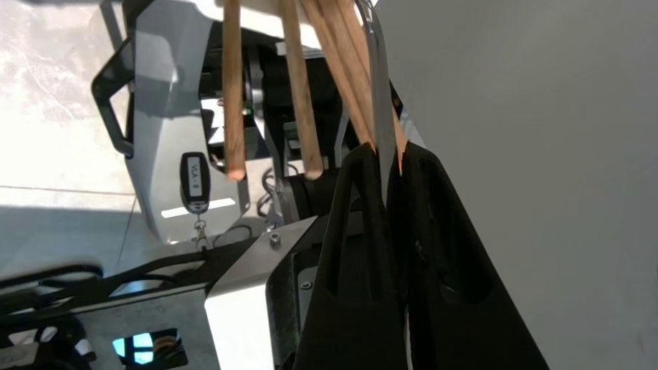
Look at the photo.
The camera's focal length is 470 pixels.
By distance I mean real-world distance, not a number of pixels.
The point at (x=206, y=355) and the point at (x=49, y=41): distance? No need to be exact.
63 cm.
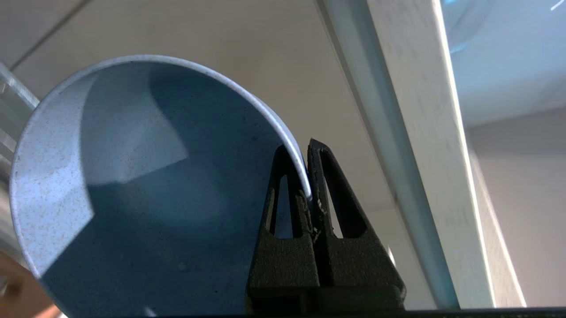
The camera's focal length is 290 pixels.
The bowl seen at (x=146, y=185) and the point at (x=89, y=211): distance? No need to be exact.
3 cm.
